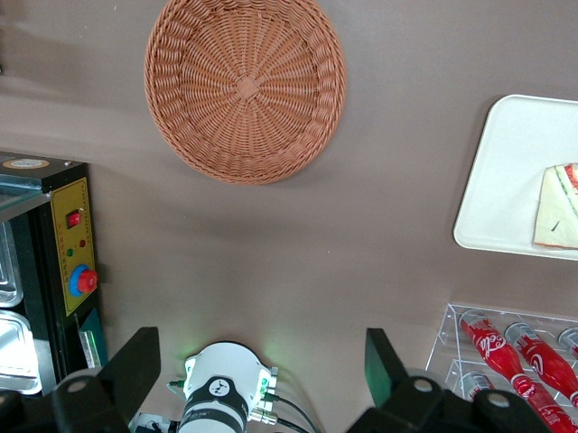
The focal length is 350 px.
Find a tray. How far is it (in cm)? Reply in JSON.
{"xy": [505, 180], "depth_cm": 59.1}
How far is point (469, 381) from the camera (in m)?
0.636
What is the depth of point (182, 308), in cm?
72.4
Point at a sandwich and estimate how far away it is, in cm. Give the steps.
Position in the image: (558, 207)
Edge pixels: (555, 165), (555, 246)
Size in the image = 246 - 165 = 81 px
Actual size ≈ 13.5 cm
Depth = focal length × actual size / size in the image = 350 × 13.5 / 81 = 58.3 cm
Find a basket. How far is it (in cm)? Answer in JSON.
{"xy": [247, 85], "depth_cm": 54.6}
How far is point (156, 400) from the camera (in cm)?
82.9
